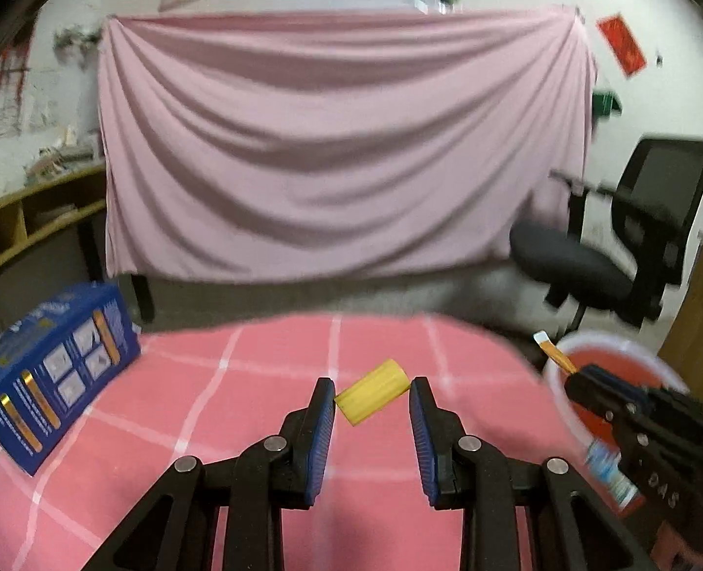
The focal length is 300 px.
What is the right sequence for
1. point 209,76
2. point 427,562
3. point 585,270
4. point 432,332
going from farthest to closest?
point 209,76 > point 585,270 > point 432,332 > point 427,562

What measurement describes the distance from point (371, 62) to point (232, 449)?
101.4 centimetres

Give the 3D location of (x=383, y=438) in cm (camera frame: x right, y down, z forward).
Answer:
(2.2, 10.7, 19.1)

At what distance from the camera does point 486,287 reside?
45.90 inches

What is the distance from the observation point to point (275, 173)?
2.927 ft

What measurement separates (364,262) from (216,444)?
0.879 meters

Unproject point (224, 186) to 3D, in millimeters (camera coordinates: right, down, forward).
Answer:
(-407, -322, 873)

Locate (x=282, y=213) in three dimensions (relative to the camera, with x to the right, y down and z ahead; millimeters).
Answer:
(-222, -232, 931)

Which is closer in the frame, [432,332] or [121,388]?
[121,388]

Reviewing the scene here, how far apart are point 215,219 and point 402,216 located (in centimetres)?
62.4

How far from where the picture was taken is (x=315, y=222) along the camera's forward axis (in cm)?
95.5

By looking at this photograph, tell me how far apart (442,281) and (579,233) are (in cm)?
58.0

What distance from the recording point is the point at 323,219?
95.4 cm

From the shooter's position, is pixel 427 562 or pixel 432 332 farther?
pixel 432 332

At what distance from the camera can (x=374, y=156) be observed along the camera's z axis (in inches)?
35.05

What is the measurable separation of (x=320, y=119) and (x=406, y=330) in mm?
775

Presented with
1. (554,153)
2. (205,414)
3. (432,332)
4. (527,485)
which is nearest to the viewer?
(527,485)

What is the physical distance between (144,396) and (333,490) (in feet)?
0.575

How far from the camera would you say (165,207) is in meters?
0.859

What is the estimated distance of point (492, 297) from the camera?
118.8 cm

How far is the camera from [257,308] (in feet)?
3.862

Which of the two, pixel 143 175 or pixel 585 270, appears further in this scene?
pixel 143 175

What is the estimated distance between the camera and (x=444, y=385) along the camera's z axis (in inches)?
9.68
